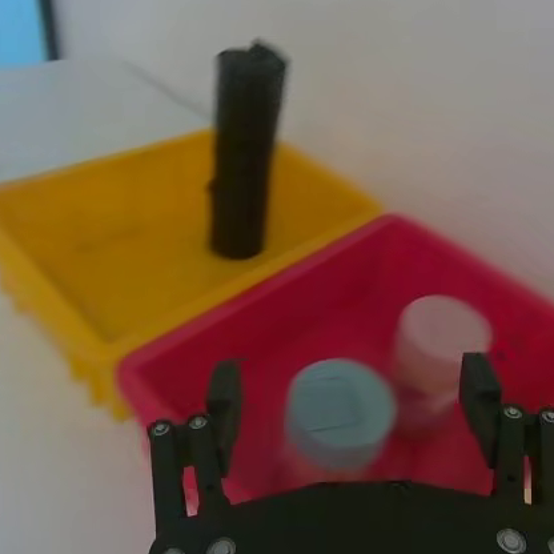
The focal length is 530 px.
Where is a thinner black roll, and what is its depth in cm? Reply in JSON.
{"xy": [251, 75], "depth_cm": 32.5}
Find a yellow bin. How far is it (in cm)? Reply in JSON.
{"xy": [96, 244], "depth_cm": 42.0}
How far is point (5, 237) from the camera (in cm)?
32.8
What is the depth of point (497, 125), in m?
0.369
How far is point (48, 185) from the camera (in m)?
0.374
